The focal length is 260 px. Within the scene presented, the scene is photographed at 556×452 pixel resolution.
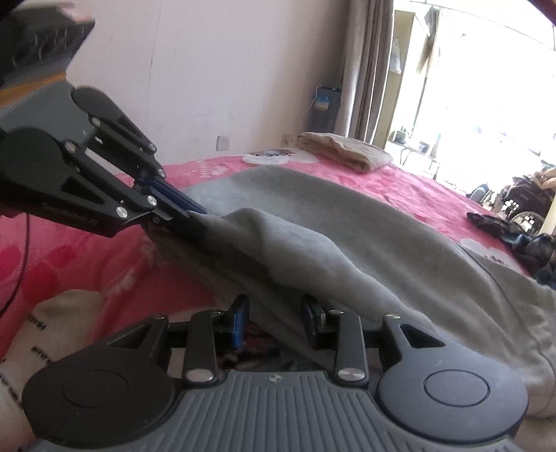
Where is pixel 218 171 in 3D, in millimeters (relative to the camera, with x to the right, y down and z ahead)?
(-107, -117, 441)

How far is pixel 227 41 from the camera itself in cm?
99.7

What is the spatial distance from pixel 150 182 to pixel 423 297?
0.239m

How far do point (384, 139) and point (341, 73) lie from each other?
67.4 cm

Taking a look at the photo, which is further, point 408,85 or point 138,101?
point 408,85

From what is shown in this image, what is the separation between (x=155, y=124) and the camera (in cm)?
101.3

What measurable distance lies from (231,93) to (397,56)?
1373mm

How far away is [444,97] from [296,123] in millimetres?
2070

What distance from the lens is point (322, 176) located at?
0.507 m

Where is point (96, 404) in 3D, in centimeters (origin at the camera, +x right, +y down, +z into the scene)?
(-4.1, 3.8, 3.8)

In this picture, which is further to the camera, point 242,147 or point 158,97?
point 242,147

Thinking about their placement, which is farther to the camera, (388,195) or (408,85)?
(408,85)

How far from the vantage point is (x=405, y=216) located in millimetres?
284

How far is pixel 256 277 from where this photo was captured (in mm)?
160

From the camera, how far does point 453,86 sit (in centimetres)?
207.0

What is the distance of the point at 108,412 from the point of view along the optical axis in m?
0.037

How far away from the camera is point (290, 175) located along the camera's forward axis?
1.106ft

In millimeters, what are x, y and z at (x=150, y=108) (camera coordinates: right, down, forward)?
(-573, -574, 947)

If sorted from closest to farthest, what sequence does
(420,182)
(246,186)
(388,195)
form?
(246,186), (388,195), (420,182)

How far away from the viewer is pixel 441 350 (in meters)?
0.059

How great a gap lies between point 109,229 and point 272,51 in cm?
151.1

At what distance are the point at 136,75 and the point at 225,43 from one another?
47.3 centimetres

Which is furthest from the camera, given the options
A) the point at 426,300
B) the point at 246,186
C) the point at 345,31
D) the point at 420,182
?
the point at 345,31
